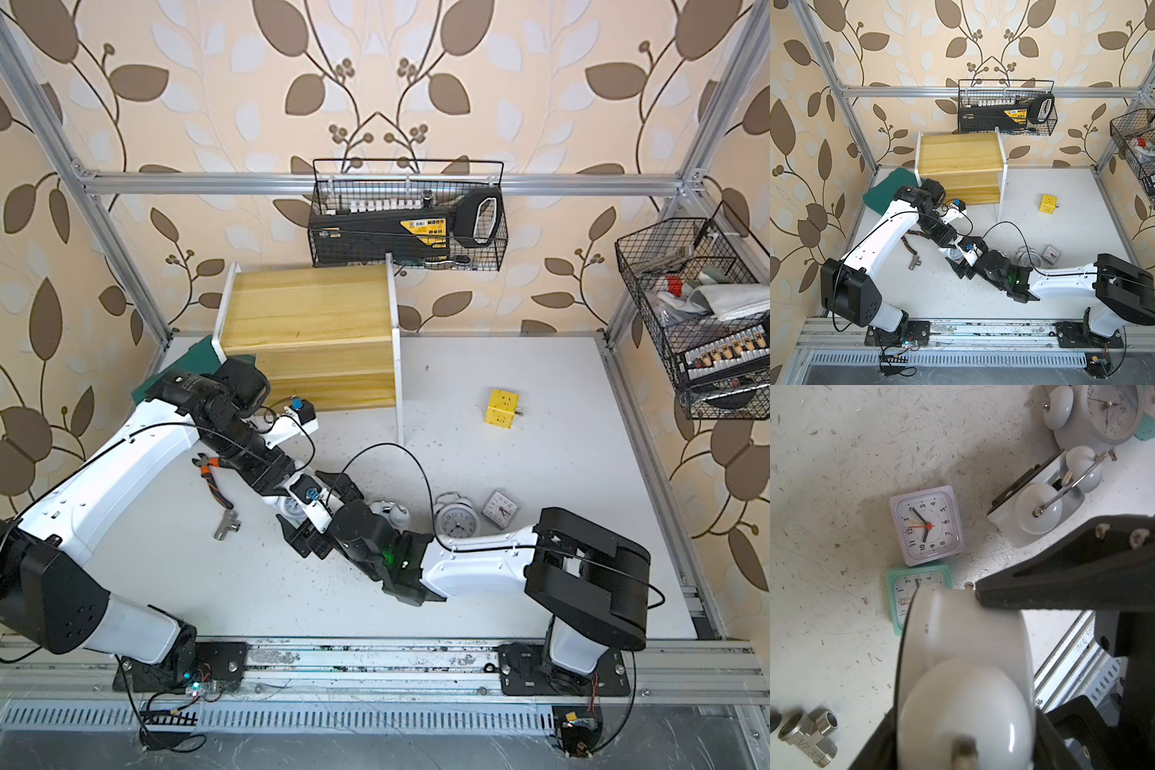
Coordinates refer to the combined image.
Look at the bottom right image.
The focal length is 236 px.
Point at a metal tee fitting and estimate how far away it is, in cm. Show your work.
Location: (809, 734)
Endpoints: (789, 714), (836, 747)
Size in pixels = √((836 − 789)² + (747 − 714)²) = 57 px
Actual size ≈ 5.5 cm
Distance from the camera = focal length × actual size / size in pixels = 236 × 5.5 / 57 = 22.8 cm
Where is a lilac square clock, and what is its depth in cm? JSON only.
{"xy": [926, 526], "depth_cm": 21.9}
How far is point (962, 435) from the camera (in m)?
0.24
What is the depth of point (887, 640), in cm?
24.9
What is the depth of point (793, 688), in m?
0.23
